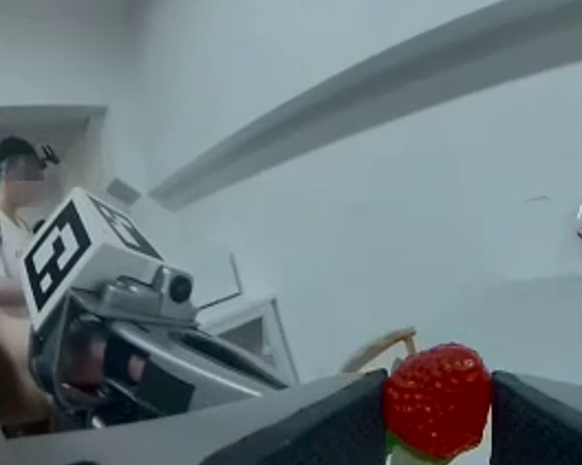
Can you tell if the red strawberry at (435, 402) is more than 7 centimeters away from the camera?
yes

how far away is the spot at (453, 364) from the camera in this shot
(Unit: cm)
9.3 centimeters

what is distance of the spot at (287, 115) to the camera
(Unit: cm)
131.8 centimeters

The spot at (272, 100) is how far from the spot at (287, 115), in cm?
9.9 centimeters

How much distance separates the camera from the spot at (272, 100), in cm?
124.5 centimeters

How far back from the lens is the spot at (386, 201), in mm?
1095 millimeters

